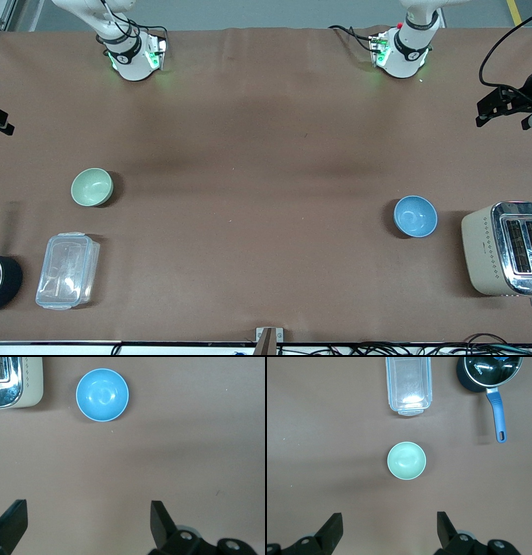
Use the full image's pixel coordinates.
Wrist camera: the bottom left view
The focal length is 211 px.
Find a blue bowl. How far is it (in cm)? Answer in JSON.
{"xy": [103, 394], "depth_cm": 57.0}
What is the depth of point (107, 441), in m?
0.611
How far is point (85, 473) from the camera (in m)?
0.624
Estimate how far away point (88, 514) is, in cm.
64.3
